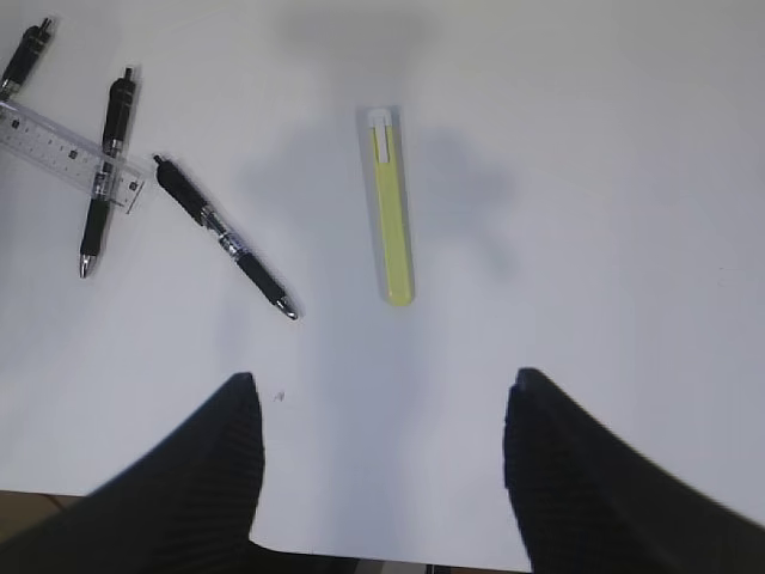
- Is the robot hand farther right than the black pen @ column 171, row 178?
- yes
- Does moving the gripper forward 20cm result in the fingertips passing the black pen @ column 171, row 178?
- no
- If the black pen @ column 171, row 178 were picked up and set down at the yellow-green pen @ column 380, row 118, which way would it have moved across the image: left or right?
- right
